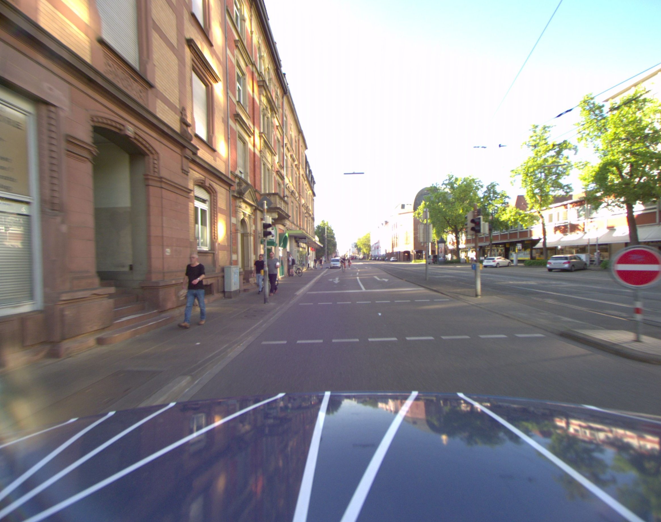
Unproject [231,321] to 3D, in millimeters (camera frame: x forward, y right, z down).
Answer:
(7148, -2776, 1679)

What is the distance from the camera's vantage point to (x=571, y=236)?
32702 mm

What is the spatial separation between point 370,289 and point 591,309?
8413mm

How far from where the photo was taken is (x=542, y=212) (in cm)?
3726

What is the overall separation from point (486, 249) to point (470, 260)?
989 cm

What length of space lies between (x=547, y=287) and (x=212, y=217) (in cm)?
1561

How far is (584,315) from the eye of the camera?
691cm

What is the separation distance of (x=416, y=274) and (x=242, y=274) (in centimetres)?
1596

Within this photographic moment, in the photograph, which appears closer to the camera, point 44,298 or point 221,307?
point 44,298

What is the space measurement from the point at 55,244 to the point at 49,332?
52.9 inches

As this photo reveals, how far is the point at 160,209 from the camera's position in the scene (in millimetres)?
6300

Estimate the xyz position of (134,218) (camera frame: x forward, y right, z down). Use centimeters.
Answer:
(610, -469, -101)

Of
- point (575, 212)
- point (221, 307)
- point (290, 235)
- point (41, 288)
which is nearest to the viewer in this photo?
point (41, 288)

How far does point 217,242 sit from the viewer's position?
9771mm

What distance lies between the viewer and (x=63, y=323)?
3.94m

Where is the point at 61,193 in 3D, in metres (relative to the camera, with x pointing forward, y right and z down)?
(4.08, -4.31, -1.07)

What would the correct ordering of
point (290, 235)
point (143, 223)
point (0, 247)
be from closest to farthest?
point (0, 247) → point (143, 223) → point (290, 235)

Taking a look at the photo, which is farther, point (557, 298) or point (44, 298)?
point (557, 298)

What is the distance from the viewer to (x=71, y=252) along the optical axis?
4.19 meters

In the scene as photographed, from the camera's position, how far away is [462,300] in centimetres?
955

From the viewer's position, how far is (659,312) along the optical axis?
7061 mm

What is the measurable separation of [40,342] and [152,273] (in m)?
2.46

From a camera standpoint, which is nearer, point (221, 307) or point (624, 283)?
point (624, 283)
